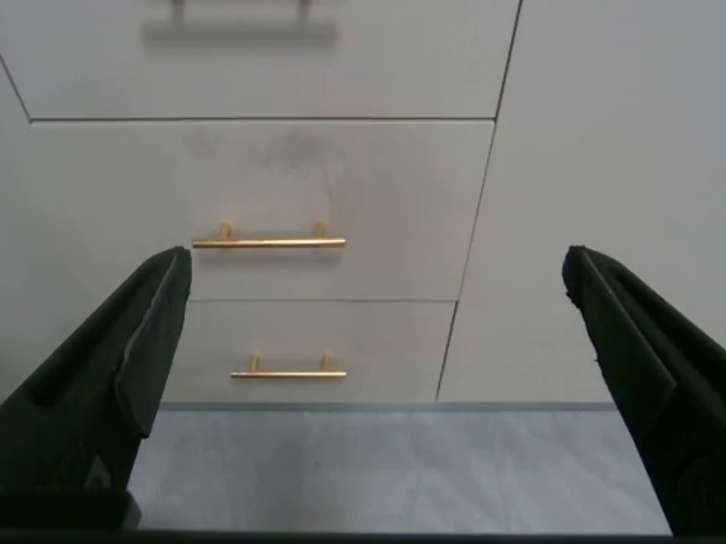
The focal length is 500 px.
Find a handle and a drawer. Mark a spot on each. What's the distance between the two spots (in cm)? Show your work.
Handle: at (253, 372), depth ~ 65.1 cm
Drawer: at (109, 59), depth ~ 37.3 cm
Offset in the image plane ~ 30.1 cm
Depth offset = 65.1 - 37.3 = 27.8 cm
Distance = sqrt(offset in the image plane**2 + depth offset**2) = sqrt(30.1**2 + 27.8**2) = 41.0 cm
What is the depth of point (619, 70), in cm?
37.7
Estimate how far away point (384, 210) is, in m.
0.47
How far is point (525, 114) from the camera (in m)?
0.40
